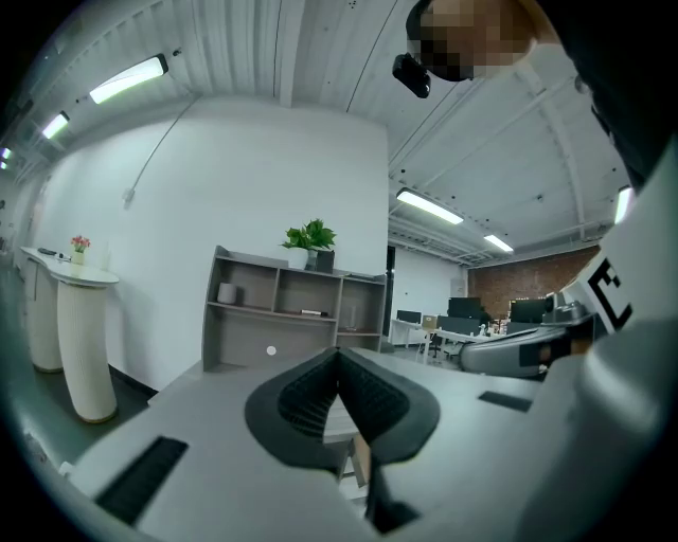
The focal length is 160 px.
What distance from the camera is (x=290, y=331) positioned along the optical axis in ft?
2.640

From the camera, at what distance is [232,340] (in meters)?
0.712

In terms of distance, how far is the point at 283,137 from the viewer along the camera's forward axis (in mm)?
958

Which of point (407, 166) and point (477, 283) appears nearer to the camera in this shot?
point (407, 166)

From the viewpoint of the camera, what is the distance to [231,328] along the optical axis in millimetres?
719

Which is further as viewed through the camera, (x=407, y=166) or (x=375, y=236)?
(x=407, y=166)

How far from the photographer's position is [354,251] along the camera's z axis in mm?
966

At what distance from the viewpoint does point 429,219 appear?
293.4 centimetres

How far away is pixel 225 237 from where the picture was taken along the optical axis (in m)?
0.778

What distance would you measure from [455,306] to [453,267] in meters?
3.022

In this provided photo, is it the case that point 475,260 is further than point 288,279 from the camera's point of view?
Yes

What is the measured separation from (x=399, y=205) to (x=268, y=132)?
7.198 feet

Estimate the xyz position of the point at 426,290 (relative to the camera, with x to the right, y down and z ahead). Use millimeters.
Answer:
(2579, 616, 4231)

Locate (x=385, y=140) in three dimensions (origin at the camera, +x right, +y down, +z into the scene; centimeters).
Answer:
(45.5, -122.5, 123.3)

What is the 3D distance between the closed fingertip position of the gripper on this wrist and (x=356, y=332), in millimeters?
733

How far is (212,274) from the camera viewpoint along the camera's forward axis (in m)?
0.618

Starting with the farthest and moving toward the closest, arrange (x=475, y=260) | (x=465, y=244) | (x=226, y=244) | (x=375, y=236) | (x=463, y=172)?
(x=475, y=260), (x=465, y=244), (x=463, y=172), (x=375, y=236), (x=226, y=244)

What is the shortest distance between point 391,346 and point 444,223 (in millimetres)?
3014

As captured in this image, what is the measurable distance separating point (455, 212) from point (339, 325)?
2293mm

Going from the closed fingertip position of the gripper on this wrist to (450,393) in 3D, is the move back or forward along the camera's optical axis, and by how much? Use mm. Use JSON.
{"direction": "back", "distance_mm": 65}

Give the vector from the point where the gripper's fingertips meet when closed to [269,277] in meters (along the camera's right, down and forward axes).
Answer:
(-0.370, -0.007, 0.709)

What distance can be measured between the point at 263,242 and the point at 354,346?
2.604ft

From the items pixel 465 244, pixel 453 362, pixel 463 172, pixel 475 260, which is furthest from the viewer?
pixel 475 260

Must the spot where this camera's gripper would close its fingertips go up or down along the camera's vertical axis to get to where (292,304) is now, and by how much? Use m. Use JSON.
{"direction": "down", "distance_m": 0.136}

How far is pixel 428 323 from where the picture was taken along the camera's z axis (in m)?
2.683

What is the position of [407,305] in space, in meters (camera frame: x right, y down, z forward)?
(1.892, 0.974, 4.030)

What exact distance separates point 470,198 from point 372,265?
8.127 ft
